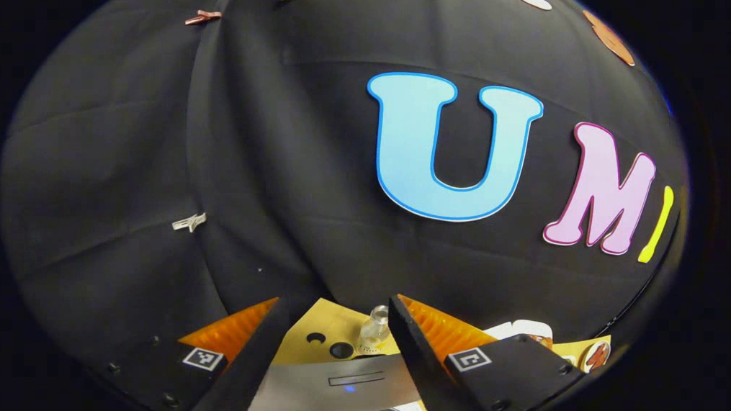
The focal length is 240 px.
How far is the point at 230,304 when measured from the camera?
2.108 ft

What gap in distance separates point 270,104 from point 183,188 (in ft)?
1.17

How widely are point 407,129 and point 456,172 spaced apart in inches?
4.93

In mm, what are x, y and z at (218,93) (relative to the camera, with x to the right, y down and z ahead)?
(-356, -321, 424)

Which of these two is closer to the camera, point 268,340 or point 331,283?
point 268,340

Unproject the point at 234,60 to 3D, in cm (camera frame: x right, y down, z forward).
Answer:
(-29.9, -40.1, 37.8)

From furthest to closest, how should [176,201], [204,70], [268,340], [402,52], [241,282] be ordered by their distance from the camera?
1. [241,282]
2. [176,201]
3. [204,70]
4. [402,52]
5. [268,340]

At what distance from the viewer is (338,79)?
1.271ft

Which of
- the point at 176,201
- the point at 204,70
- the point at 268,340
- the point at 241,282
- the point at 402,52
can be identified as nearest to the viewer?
the point at 268,340

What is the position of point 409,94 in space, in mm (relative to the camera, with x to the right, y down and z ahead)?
(85, -225, 367)

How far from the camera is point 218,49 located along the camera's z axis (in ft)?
1.20

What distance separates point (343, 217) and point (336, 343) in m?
0.34

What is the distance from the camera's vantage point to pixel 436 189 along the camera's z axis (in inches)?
16.24

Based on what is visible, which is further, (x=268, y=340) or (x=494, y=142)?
(x=494, y=142)

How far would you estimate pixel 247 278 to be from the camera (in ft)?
2.06

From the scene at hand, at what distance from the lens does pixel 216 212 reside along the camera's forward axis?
0.54m

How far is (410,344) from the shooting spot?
0.336 feet

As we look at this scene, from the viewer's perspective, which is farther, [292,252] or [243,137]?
[292,252]

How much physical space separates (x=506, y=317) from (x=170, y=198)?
0.92m

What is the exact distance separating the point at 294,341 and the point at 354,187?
426 millimetres

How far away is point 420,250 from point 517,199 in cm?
23.1

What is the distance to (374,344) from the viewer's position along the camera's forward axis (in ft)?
1.28

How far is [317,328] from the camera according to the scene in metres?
0.48
